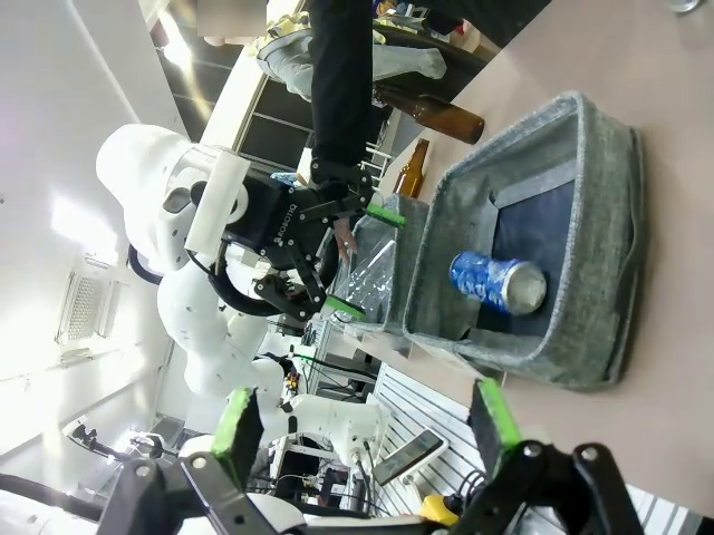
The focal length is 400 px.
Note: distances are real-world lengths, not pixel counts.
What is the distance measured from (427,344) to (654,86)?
0.356m

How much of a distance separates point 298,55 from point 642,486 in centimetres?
140.3

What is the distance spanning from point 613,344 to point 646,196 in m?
0.124

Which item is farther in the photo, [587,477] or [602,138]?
[602,138]

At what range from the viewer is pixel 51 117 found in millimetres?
1713

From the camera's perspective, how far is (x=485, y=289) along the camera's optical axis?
0.396m

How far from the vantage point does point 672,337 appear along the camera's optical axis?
0.689ft

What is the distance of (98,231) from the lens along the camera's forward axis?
2.767 m

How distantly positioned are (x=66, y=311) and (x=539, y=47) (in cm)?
323.6

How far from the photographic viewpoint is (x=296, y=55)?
3.952 ft

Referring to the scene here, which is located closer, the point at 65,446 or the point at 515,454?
the point at 515,454

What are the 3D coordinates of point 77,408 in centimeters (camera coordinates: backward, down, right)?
(-284.2, 118.7, -250.7)

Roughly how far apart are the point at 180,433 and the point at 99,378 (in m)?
2.490

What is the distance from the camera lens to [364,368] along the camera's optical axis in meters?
2.765

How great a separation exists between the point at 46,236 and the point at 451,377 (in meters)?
2.638

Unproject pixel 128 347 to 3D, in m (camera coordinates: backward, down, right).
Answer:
(-4.026, 0.810, -2.604)

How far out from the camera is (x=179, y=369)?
5.481 meters

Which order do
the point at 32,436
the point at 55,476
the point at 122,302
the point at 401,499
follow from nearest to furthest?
the point at 401,499
the point at 32,436
the point at 55,476
the point at 122,302

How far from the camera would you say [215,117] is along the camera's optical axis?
5249mm

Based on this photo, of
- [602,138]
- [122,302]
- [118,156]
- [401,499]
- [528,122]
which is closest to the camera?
[602,138]

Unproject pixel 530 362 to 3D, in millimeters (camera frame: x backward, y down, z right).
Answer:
(-246, 58, 116)

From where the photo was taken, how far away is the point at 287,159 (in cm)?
571.1

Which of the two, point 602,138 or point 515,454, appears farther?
point 602,138
